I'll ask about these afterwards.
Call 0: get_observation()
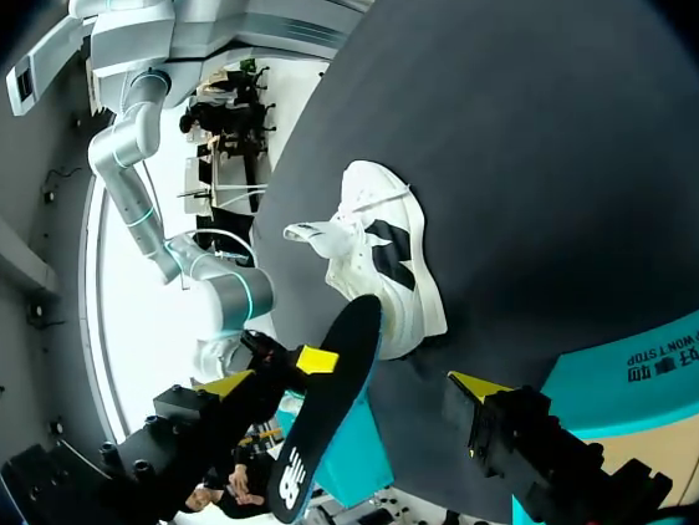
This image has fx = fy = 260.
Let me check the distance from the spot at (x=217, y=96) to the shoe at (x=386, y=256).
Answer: About 12.9 ft
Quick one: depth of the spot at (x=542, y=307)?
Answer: About 0.7 ft
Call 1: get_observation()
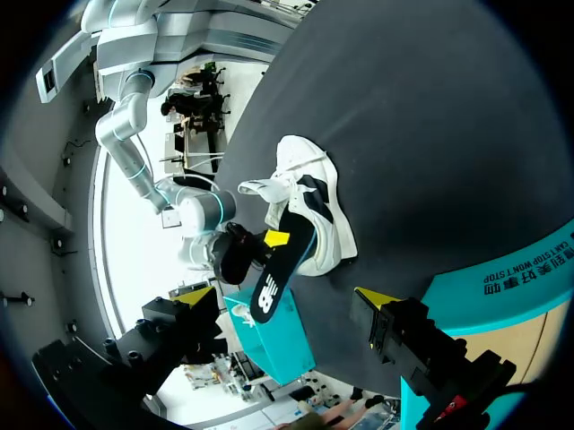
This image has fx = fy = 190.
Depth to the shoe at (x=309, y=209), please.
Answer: About 1.0 ft
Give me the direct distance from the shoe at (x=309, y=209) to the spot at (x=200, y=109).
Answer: About 11.9 ft
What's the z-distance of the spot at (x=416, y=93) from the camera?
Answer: About 0.6 ft
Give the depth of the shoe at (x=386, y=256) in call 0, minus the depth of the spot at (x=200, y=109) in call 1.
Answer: -8.3 ft
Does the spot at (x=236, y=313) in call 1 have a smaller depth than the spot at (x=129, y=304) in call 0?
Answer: Yes
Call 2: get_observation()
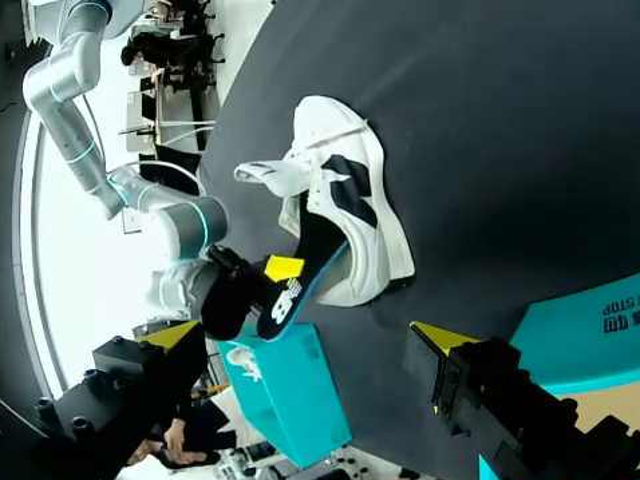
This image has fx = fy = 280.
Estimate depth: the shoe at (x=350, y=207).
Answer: About 1.0 ft
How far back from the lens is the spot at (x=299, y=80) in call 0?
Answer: About 7.6 ft
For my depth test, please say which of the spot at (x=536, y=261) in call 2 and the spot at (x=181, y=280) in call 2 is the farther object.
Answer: The spot at (x=181, y=280) in call 2
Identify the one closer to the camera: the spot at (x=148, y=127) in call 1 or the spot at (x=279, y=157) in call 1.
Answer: The spot at (x=279, y=157) in call 1
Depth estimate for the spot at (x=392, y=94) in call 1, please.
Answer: About 0.7 ft
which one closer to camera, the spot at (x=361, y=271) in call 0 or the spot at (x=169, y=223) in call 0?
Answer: The spot at (x=361, y=271) in call 0
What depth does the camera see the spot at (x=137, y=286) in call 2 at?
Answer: About 8.6 ft
